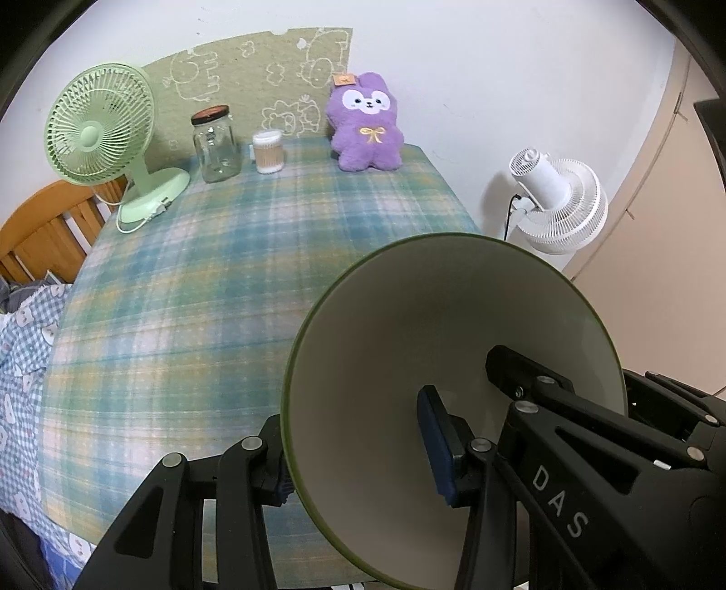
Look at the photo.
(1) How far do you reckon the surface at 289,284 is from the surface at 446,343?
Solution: About 231 mm
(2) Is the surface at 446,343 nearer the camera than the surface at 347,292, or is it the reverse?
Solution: The surface at 347,292
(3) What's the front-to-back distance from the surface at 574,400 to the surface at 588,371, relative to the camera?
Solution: About 25 mm
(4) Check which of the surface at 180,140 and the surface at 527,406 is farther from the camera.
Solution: The surface at 180,140
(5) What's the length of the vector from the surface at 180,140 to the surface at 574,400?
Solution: About 735 mm
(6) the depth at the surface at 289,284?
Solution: About 313 mm
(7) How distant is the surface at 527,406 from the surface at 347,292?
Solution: About 65 mm
